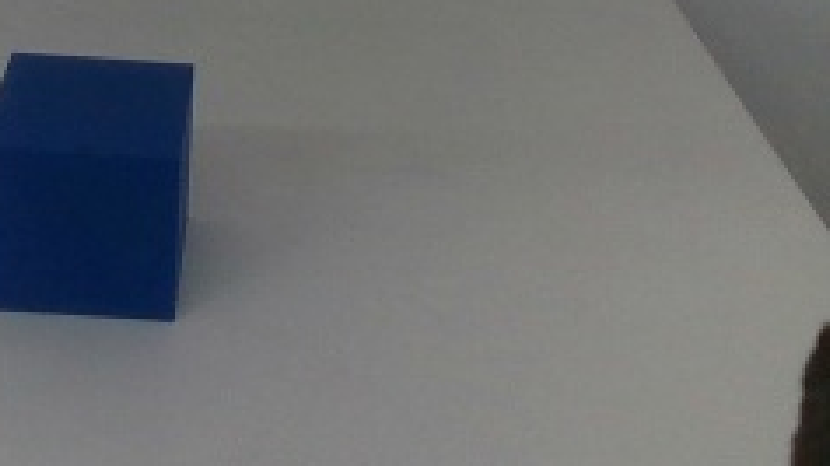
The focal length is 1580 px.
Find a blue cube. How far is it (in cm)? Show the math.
Location: (85, 187)
Edge pixels: (74, 313), (91, 57)
Apparent size = √((91 − 74)² + (313 − 57)²) = 257 px
Physical size ≈ 6.9 cm
Depth = focal length × physical size / apparent size = 1580 × 6.9 / 257 = 42.4 cm
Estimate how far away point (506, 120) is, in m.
0.53
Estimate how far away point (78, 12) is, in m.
0.58
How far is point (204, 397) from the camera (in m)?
0.39
